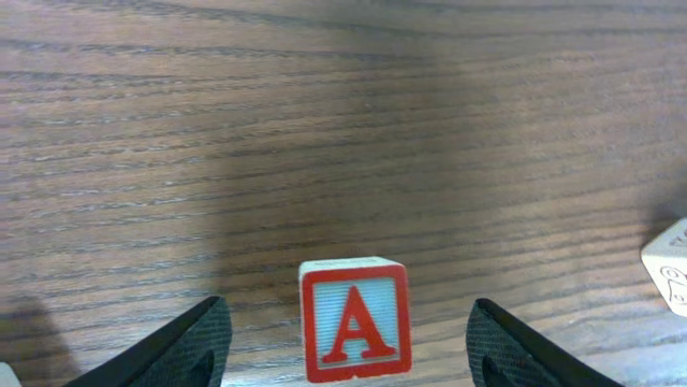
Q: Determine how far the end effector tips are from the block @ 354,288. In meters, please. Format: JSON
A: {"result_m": 0.010}
